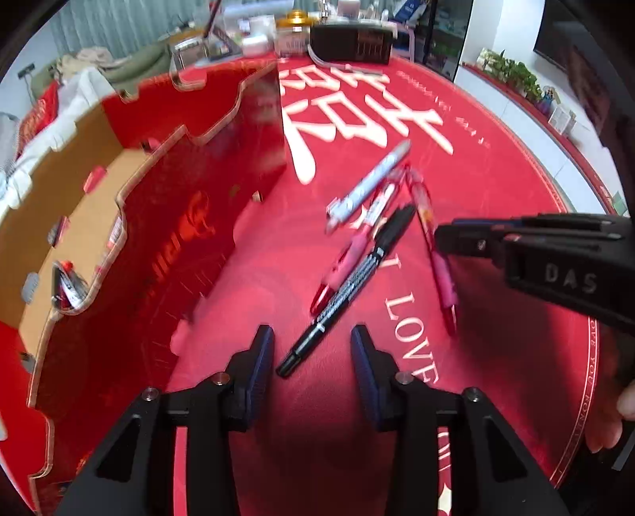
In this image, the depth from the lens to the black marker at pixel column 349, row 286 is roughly 13.3 centimeters.
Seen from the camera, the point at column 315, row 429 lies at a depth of 10.7 centimeters.
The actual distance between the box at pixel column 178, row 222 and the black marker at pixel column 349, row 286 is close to 9.3 centimeters.
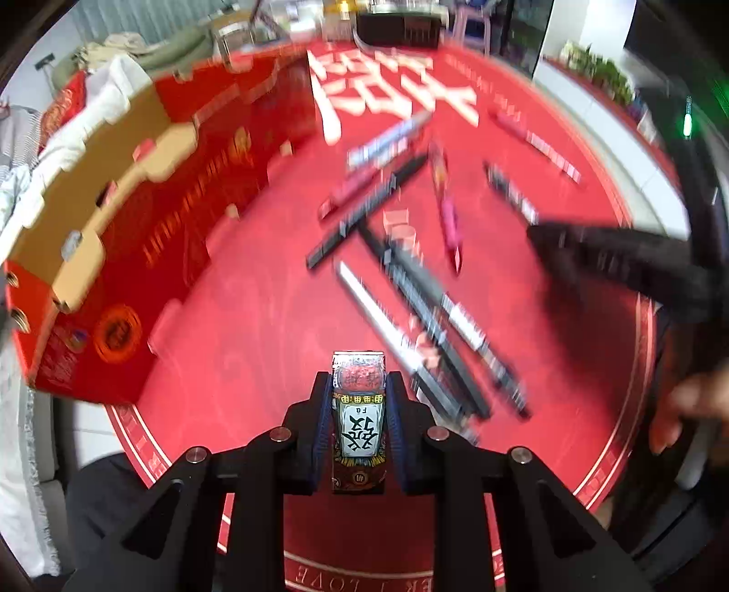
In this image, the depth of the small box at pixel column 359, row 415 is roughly 11.2 centimeters.
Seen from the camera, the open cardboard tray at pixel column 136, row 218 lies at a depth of 10.4 centimeters.
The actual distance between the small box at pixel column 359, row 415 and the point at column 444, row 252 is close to 11.8 centimeters.
